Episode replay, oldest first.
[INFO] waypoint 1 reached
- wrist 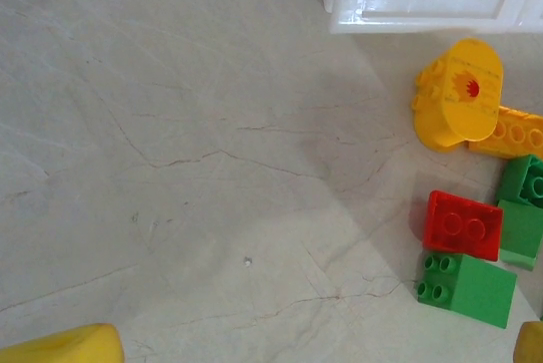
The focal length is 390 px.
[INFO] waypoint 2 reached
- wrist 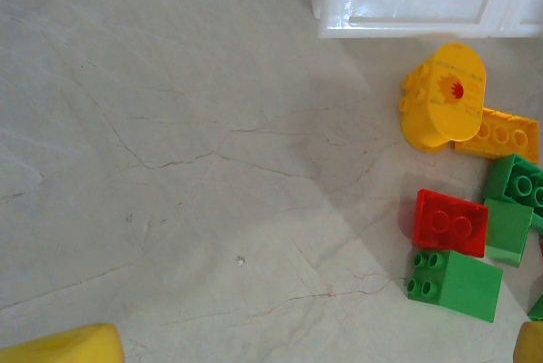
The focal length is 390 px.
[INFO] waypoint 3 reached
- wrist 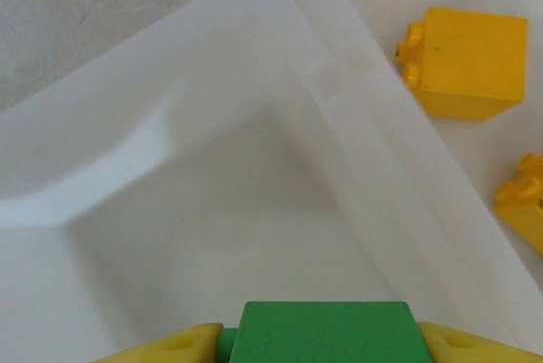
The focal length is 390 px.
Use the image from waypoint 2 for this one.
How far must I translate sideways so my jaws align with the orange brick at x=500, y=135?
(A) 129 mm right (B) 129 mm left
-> (A)
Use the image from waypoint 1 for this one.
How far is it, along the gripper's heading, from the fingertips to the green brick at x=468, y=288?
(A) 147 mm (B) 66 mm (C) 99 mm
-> (C)
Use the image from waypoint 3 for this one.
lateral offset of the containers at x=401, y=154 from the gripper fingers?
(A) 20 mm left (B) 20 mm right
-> (B)
